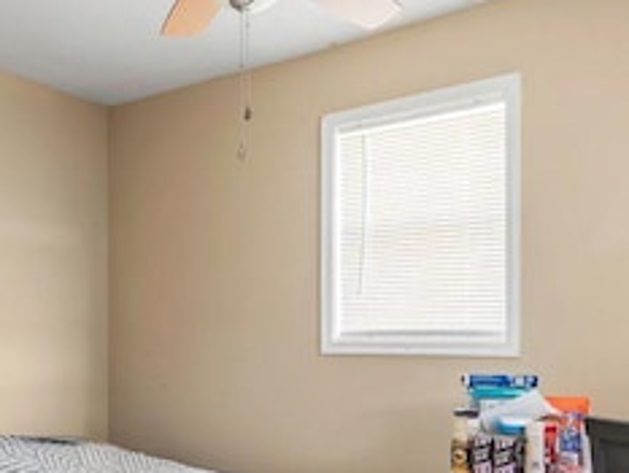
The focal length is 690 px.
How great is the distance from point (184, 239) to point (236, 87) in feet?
2.70

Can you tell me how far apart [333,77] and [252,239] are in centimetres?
85

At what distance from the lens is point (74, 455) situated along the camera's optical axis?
3.04 m

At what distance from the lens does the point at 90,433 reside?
3813 millimetres

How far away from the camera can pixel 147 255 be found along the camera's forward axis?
3874mm

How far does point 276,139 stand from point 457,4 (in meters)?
1.02

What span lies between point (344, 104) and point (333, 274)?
776 mm

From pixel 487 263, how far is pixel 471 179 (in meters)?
0.36

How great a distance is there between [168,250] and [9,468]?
1447 mm

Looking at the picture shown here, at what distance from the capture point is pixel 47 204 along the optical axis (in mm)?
3761

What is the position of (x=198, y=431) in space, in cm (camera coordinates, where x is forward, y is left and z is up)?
(352, 62, -105)

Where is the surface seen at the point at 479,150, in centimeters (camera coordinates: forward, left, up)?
(293, -67, 33)

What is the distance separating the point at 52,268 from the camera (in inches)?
147

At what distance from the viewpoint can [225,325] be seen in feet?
11.5

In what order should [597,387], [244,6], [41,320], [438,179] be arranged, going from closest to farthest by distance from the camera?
1. [244,6]
2. [597,387]
3. [438,179]
4. [41,320]

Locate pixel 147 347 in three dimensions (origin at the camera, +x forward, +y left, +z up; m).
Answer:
(3.80, 0.95, -0.64)

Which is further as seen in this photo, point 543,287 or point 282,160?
point 282,160

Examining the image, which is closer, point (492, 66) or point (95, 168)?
point (492, 66)

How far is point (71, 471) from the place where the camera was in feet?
9.31

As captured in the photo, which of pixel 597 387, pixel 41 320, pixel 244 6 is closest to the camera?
pixel 244 6

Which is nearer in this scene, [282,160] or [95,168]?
[282,160]

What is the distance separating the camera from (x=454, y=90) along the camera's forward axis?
117 inches

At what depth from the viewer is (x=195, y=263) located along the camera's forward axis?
365 cm
